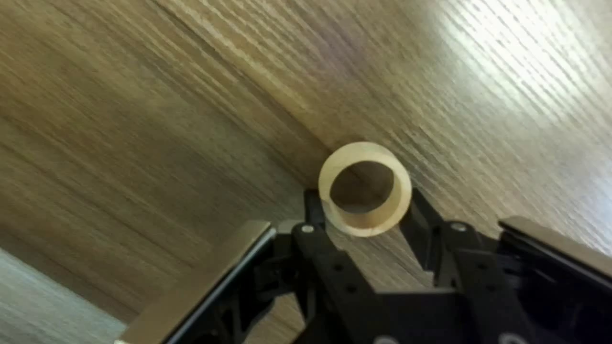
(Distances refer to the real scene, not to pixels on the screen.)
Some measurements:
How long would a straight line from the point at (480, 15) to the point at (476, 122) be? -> about 0.047 meters
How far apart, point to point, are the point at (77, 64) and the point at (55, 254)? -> about 0.112 meters
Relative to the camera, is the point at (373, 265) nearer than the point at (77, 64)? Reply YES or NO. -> NO
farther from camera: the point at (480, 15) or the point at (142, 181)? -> the point at (142, 181)
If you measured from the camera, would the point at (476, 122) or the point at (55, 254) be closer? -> the point at (476, 122)
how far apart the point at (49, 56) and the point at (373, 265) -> about 0.190 meters
